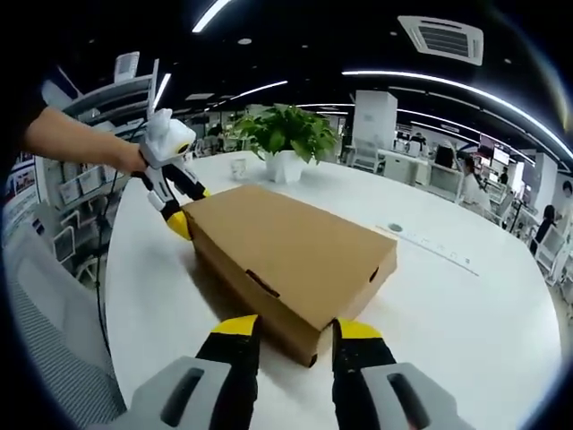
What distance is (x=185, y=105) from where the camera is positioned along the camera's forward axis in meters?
4.574

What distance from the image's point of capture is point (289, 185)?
676 mm

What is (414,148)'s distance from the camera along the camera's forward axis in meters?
4.007

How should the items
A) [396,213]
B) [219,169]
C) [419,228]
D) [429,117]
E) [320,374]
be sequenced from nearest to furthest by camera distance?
1. [320,374]
2. [419,228]
3. [396,213]
4. [219,169]
5. [429,117]

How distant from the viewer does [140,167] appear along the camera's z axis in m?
0.194

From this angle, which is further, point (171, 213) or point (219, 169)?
point (219, 169)

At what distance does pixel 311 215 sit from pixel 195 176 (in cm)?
23.0

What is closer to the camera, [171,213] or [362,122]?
[171,213]

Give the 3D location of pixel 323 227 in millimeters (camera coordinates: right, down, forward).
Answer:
(32, -2, 209)

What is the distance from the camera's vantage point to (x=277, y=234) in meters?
0.196

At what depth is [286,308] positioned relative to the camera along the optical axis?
12.1 cm

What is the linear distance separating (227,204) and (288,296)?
179 mm

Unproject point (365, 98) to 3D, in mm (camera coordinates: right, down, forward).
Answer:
(1969, -3657, 4048)

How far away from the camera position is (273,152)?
1.764 ft

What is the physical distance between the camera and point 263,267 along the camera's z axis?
15.2 cm

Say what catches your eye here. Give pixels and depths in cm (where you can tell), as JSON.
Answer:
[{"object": "shoe box", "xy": [286, 260], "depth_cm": 16.1}, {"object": "potted plant", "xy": [286, 143]}, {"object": "small white cup", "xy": [238, 167], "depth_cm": 71.9}]

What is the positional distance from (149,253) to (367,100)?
18.715 feet

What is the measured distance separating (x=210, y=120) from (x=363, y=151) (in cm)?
539.9
